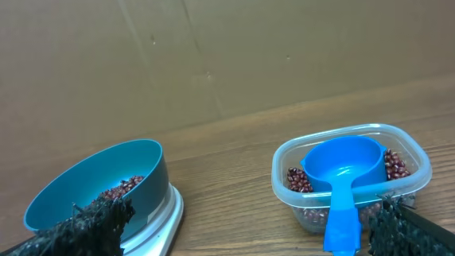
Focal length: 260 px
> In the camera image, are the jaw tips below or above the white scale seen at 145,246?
The jaw tips appear above the white scale seen at 145,246 in the camera image.
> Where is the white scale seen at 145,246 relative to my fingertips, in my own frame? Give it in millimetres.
Roughly 129 millimeters to the left, 198 millimeters down and 143 millimeters forward.
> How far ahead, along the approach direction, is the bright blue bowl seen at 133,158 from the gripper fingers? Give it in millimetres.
270 millimeters along the approach axis.
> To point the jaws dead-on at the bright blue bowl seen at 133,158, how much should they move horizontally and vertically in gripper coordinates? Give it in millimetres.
The in-plane displacement from the gripper axis to the bright blue bowl seen at 133,158 amounts to 190 millimeters to the left and 156 millimeters down.
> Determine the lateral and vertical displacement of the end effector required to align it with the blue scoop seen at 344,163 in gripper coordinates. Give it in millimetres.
Aligning the claw with the blue scoop seen at 344,163 in the tool frame takes 114 millimeters to the right and 116 millimeters down.
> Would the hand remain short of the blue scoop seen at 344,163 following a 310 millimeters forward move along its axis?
no
